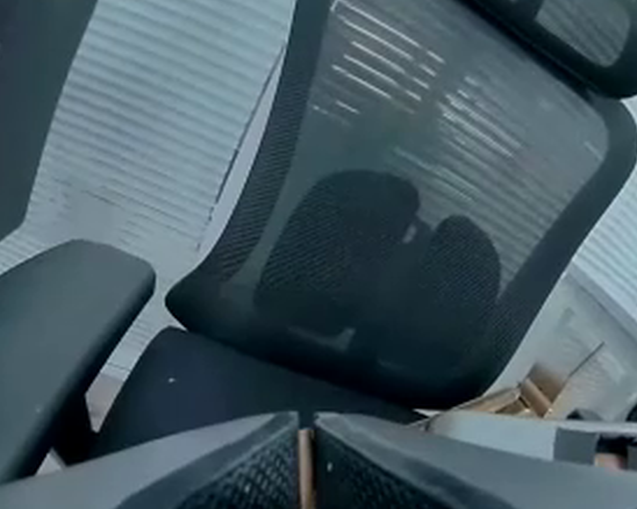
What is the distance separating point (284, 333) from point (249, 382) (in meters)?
0.077

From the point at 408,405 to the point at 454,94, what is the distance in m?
0.462

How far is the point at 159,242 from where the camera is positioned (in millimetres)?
590

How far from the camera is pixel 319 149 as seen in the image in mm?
369

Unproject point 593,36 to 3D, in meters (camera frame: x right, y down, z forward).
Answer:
(0.363, -0.283, 0.347)

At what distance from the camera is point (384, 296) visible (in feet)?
1.429

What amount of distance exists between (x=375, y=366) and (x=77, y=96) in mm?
614

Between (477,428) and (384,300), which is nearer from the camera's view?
(477,428)

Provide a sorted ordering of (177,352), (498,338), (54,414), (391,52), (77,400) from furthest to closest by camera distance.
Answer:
(498,338), (177,352), (391,52), (77,400), (54,414)

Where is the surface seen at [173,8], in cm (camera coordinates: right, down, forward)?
(-20.4, -35.0, 41.2)

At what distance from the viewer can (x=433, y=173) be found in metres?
0.396

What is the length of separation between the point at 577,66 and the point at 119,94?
2.150ft

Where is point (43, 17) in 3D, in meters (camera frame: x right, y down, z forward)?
(-0.231, -0.200, 0.212)

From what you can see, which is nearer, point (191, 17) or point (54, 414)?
point (54, 414)

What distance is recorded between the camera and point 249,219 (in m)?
0.372

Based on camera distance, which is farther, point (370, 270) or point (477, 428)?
point (370, 270)

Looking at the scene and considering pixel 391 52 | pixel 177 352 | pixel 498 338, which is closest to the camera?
pixel 391 52

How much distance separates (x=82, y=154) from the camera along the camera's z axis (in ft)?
1.642

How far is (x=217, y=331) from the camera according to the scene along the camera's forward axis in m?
0.445

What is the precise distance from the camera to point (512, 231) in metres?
0.431

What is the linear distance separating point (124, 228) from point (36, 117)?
286mm

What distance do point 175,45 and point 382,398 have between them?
2.032 ft

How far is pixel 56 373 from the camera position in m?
0.152
